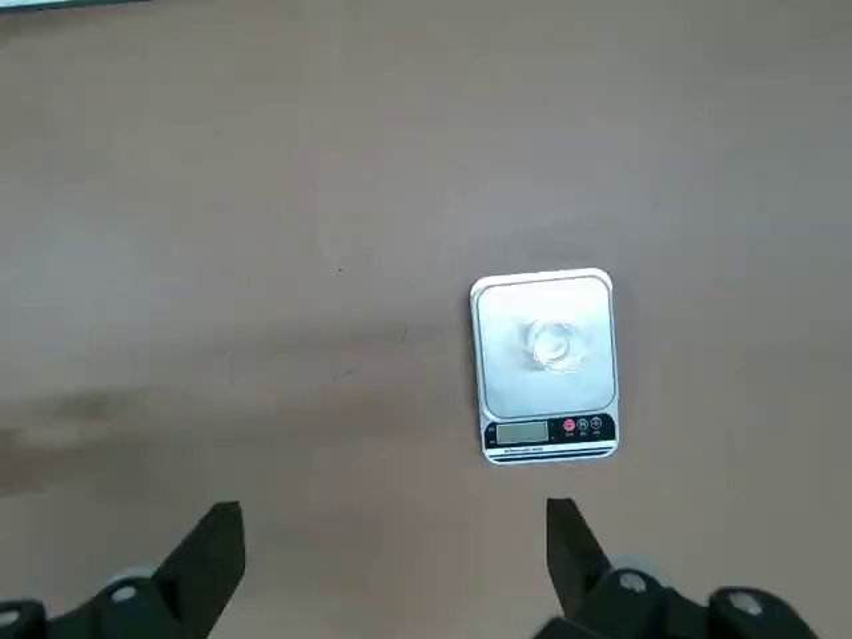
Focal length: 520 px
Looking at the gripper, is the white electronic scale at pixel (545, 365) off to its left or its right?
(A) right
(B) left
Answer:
(A)
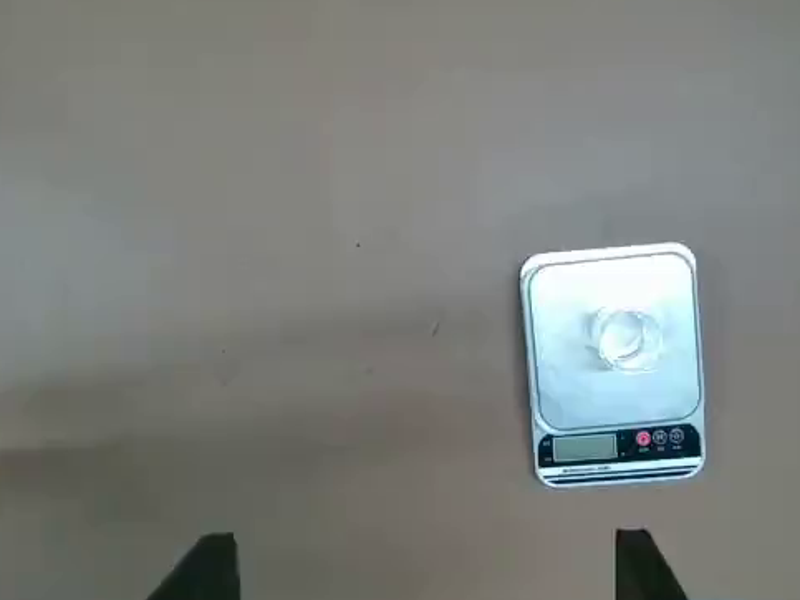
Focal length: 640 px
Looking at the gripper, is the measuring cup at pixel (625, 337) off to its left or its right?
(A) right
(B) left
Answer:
(A)
